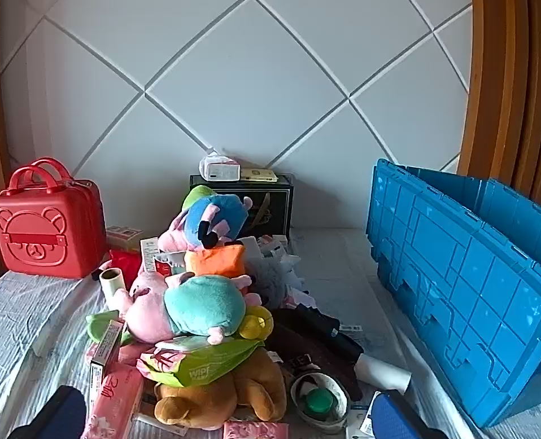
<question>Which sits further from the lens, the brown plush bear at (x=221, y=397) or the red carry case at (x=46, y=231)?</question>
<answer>red carry case</answer>
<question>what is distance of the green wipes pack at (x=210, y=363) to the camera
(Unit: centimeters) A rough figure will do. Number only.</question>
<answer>37</answer>
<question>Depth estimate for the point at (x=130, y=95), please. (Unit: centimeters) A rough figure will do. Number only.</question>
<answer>89</answer>
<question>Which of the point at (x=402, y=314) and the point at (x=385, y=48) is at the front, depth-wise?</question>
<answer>point at (x=402, y=314)</answer>
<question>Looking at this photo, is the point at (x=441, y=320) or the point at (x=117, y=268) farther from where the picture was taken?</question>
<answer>point at (x=117, y=268)</answer>
